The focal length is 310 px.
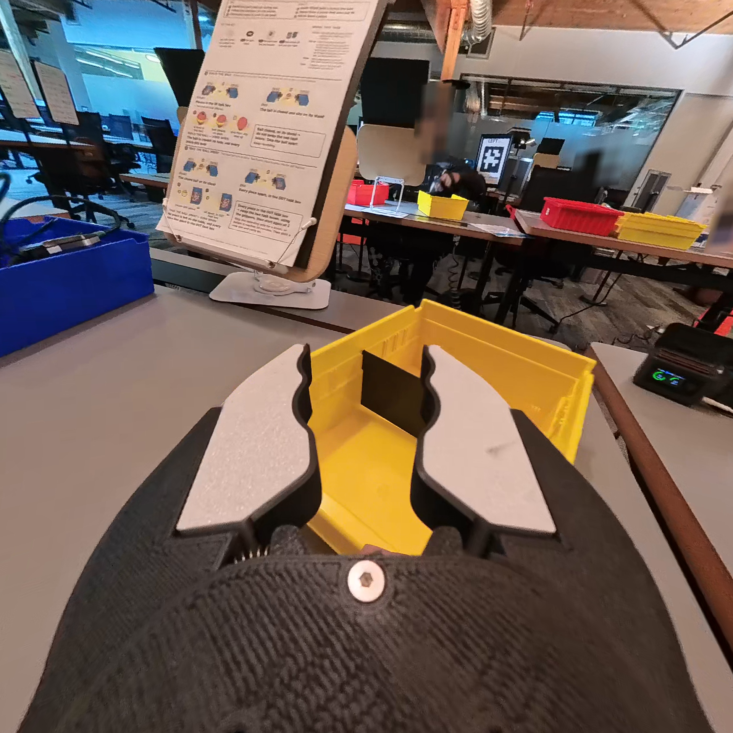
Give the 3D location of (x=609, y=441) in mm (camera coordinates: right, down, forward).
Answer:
(298, 92, 378)

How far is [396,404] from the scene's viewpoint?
0.342 meters

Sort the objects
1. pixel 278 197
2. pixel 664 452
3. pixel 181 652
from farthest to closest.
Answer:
pixel 278 197
pixel 664 452
pixel 181 652

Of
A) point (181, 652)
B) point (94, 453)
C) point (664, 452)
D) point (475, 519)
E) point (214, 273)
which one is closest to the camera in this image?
point (181, 652)

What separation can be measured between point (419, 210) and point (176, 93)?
56.89 inches

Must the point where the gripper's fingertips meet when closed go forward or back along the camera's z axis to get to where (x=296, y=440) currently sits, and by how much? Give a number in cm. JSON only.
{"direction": "back", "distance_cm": 6.4}

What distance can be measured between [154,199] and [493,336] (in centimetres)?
246.8

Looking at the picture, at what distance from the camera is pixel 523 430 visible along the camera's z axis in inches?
3.32

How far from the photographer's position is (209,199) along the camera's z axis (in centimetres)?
51.3

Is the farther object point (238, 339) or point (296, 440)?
point (238, 339)

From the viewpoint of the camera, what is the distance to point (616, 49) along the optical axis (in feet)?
16.181

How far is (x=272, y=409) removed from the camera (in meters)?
0.091

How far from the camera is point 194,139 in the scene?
0.520 metres

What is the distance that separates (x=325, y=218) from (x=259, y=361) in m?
0.235

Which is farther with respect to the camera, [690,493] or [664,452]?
[664,452]

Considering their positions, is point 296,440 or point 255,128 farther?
point 255,128

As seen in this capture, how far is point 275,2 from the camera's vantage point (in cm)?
49.0

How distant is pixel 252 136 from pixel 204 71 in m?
0.165

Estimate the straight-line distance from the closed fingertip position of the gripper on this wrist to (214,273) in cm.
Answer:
67.9

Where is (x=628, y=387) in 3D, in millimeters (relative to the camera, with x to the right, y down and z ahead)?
(387, 31, 454)

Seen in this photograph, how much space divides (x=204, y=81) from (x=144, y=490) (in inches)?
27.98

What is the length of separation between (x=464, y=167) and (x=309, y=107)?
167.1cm

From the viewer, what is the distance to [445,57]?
4.816 metres

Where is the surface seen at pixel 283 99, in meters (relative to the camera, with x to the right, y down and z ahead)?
(-0.127, -0.411, 0.473)

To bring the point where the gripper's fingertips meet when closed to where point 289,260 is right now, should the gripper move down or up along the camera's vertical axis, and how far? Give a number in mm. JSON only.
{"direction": "up", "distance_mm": 151}

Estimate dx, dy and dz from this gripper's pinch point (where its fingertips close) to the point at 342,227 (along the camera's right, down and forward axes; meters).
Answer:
(-0.136, -0.781, 1.604)

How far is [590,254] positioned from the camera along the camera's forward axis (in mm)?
1469
